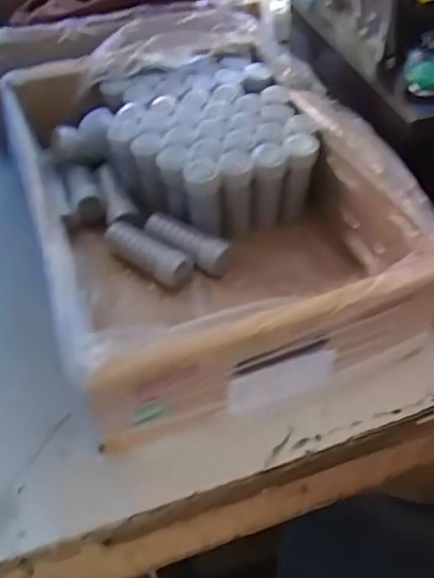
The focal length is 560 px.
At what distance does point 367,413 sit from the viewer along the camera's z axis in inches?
16.48

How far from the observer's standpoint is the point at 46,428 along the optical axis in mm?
417

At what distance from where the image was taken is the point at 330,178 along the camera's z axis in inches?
19.79

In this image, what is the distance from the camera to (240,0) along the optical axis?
0.598m

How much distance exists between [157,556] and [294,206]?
0.322 m

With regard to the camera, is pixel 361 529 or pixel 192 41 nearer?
pixel 361 529

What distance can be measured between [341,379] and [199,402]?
0.112 m

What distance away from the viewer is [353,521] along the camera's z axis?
0.513m

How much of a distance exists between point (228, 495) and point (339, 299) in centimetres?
16.4

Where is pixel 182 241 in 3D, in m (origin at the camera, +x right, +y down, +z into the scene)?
(-0.030, -0.042, 0.499)

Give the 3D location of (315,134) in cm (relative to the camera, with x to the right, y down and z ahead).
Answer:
(8.6, -13.5, 49.4)

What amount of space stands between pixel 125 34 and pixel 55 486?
0.415 metres

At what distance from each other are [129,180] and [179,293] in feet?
0.412

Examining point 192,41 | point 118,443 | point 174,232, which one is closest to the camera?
point 118,443

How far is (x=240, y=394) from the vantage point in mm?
385

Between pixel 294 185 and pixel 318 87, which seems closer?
pixel 294 185

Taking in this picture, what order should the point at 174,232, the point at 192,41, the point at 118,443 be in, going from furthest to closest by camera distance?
1. the point at 192,41
2. the point at 174,232
3. the point at 118,443

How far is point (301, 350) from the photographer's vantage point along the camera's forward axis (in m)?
0.371

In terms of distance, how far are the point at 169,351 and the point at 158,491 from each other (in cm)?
11.6

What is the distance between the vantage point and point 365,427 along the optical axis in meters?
0.413

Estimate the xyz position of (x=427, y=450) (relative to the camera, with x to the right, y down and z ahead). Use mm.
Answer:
(180, 138, 478)

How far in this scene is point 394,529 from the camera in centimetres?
50.2
